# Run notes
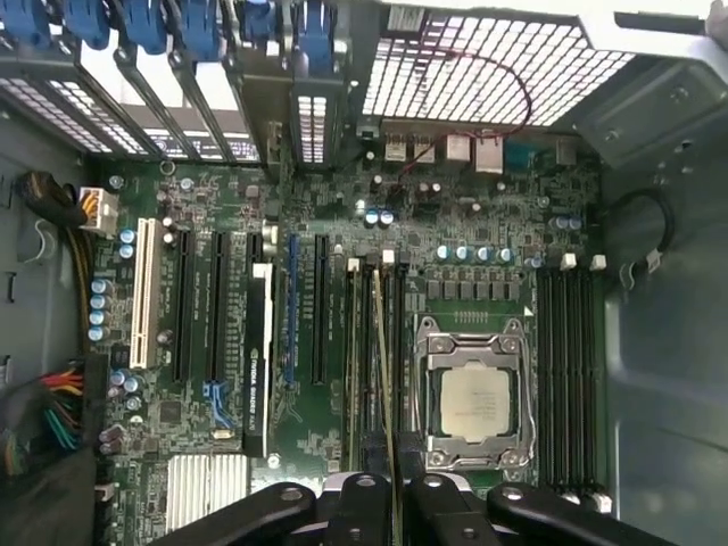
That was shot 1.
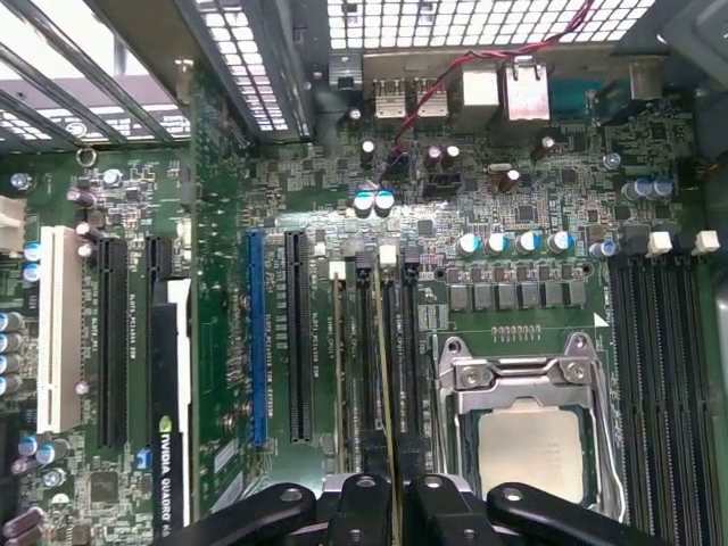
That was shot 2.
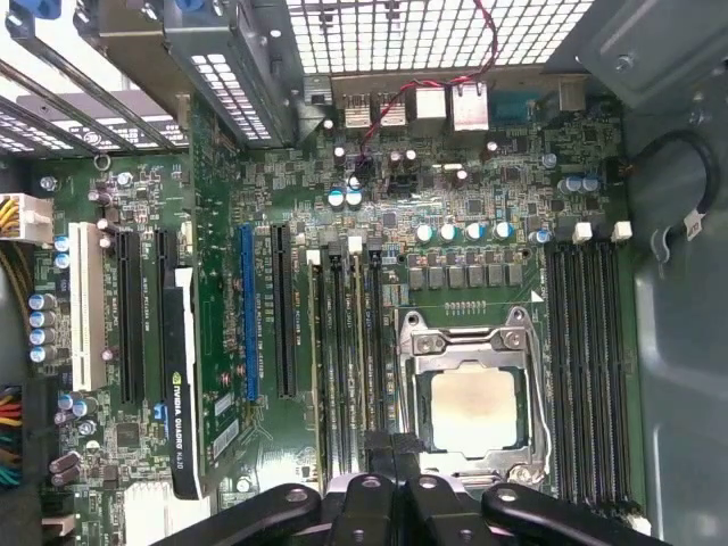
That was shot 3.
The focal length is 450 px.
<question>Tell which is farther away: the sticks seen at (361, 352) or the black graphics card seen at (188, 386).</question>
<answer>The sticks.</answer>
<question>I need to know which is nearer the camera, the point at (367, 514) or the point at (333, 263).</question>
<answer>The point at (367, 514).</answer>
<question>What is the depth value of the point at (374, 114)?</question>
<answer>23.0 cm.</answer>
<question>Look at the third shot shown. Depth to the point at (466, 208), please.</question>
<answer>24.0 cm.</answer>
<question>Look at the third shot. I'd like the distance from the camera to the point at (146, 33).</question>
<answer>13.4 cm.</answer>
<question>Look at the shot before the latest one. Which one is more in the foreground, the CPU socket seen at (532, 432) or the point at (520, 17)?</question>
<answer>The point at (520, 17).</answer>
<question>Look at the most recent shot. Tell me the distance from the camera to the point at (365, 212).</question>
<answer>24.1 cm.</answer>
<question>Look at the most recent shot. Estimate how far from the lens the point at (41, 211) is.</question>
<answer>23.2 cm.</answer>
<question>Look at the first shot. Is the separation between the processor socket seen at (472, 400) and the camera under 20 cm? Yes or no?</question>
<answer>No.</answer>
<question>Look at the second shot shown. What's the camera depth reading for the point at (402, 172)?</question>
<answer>20.2 cm.</answer>
